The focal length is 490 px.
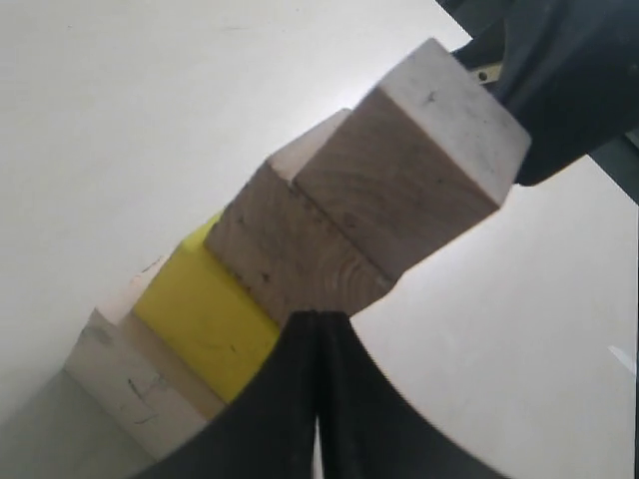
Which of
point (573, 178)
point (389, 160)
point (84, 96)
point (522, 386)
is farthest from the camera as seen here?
point (573, 178)

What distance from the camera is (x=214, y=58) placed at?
430 mm

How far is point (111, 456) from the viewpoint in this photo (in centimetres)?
23.8

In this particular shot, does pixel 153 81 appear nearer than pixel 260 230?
No

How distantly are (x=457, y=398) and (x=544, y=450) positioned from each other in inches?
3.70

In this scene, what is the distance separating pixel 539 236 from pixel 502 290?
0.137 meters

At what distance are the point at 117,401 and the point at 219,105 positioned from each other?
248mm

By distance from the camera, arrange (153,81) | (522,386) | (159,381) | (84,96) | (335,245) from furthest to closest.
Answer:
(522,386), (153,81), (84,96), (159,381), (335,245)

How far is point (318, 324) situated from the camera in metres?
0.107

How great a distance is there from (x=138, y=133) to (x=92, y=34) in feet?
0.298

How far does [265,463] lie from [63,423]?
219mm

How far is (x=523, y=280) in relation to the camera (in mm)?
517

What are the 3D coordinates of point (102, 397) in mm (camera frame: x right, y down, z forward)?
(-103, 87, 238)

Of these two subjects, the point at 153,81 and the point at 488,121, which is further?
the point at 153,81

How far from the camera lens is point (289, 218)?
0.133 m

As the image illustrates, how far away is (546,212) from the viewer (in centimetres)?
62.9

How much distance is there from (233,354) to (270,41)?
38.4 cm

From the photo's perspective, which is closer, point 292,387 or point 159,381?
point 292,387

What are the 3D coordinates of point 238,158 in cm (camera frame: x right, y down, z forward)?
(-6.2, -4.6, 38.5)

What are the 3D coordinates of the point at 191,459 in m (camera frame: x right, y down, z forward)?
(-0.016, 0.030, 0.061)

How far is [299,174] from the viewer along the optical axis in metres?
0.124

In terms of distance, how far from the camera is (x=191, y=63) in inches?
16.19

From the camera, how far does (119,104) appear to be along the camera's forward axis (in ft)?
1.145
